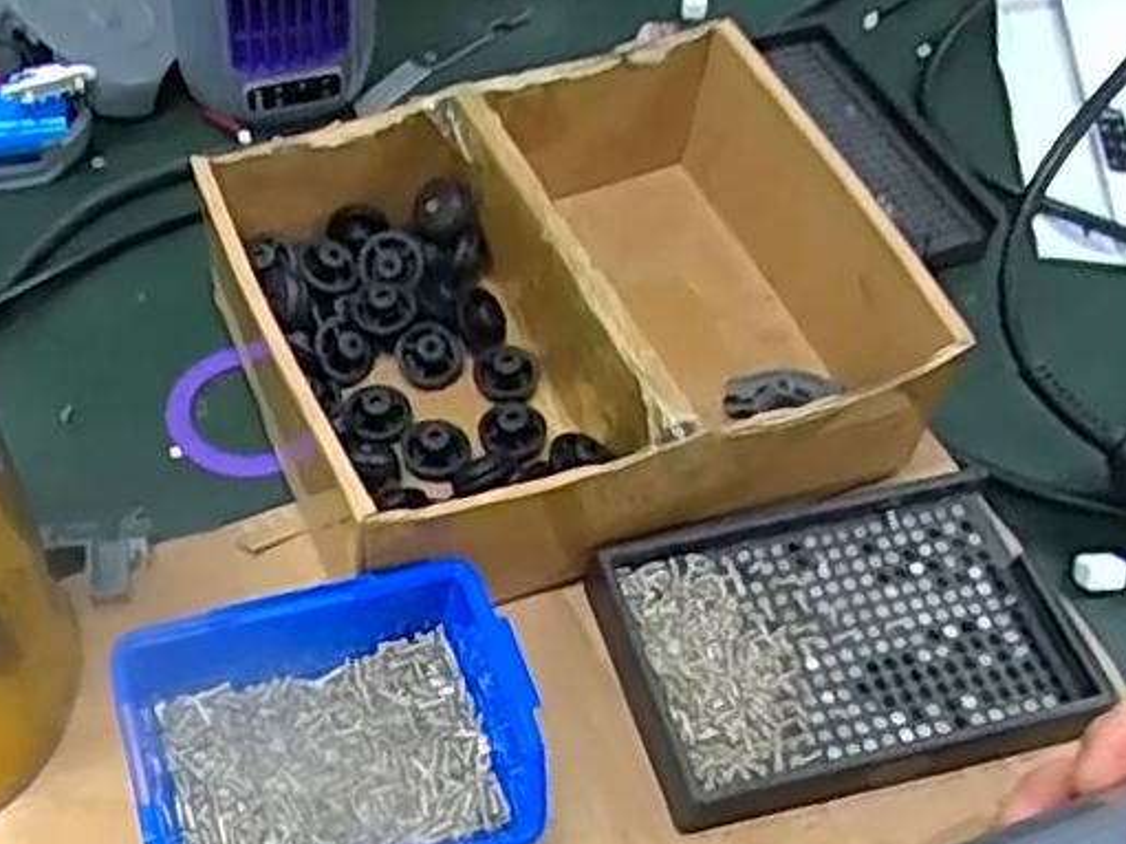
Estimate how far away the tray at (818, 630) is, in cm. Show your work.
Endpoints: (624, 696), (1054, 593)
Physical size ≈ 14.0 cm
Size in the image = sqrt((1054 - 624)^2 + (696 - 593)^2) = 442 px
Focal length ≈ 1330 px
Depth = focal length * physical size / size in the image = 1330 * 14.0 / 442 = 42.1 cm
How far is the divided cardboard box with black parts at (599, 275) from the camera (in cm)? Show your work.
Endpoints: (267, 433), (911, 245)
Physical size ≈ 22.9 cm
Size in the image = sqrt((911 - 267)^2 + (433 - 245)^2) = 671 px
Depth = focal length * physical size / size in the image = 1330 * 22.9 / 671 = 45.4 cm
